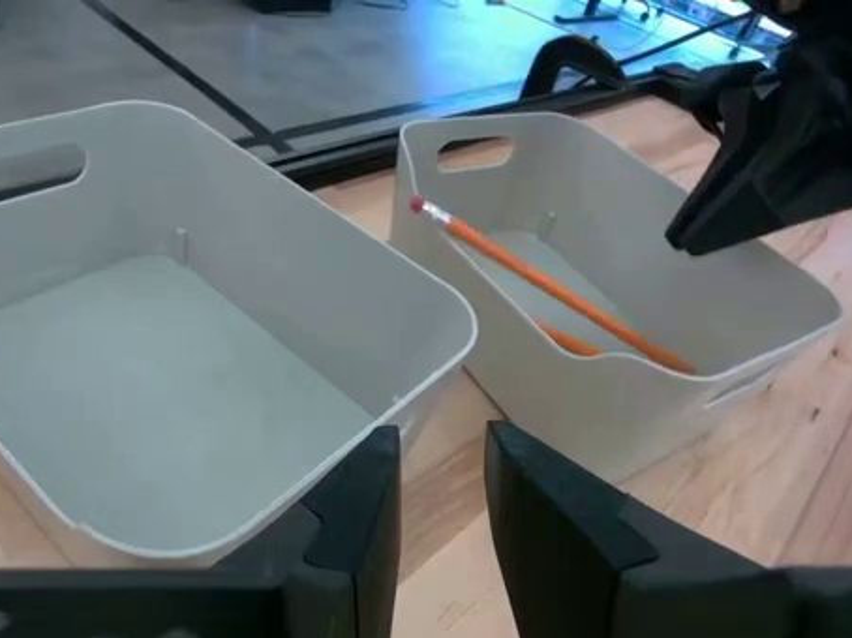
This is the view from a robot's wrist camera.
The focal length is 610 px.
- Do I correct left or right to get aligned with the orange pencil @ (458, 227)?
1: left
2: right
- 2: right
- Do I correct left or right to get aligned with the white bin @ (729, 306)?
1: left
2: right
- 2: right
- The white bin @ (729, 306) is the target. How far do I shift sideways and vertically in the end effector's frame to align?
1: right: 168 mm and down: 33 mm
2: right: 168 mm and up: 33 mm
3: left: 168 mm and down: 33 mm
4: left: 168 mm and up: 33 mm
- 1: right: 168 mm and down: 33 mm
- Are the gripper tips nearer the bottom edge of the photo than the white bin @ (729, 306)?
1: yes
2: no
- 1: yes
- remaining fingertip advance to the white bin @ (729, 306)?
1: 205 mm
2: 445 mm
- 1: 205 mm
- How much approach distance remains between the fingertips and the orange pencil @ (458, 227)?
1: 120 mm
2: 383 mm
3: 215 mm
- 3: 215 mm
